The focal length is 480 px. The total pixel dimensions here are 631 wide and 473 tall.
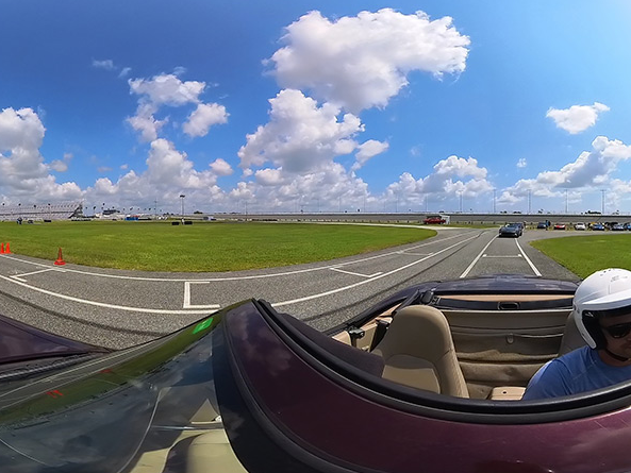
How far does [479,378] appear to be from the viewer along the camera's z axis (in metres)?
3.24

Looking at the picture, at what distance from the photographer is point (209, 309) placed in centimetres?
655

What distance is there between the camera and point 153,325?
555 cm

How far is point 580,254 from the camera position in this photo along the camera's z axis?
69.5 ft

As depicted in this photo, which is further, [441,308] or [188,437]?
[441,308]

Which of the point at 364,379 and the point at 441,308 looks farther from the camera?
the point at 441,308

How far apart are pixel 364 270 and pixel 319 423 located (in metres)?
11.5

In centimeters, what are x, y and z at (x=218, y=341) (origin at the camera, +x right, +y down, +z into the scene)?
(-30, 32, 142)

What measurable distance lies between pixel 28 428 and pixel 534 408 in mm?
1376

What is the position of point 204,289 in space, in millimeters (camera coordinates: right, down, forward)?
(-1975, 943, 8187)

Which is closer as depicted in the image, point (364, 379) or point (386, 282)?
point (364, 379)

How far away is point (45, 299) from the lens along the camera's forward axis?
21.2 ft

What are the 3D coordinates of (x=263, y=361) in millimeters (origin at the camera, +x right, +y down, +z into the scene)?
(-139, 312, 1195)

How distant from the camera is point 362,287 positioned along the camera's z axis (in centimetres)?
962

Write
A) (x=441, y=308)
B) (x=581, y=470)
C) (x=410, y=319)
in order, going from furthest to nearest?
(x=441, y=308) > (x=410, y=319) > (x=581, y=470)

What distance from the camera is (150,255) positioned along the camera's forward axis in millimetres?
12482

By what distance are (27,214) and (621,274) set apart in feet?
65.9

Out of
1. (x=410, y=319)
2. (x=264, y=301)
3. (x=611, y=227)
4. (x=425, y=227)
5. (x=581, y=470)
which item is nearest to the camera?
(x=581, y=470)

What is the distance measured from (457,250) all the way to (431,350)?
65.0ft

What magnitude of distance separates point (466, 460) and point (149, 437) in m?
0.69

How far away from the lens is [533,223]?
267 ft

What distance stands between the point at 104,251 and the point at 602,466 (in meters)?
13.7

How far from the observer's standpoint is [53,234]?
21.5 meters
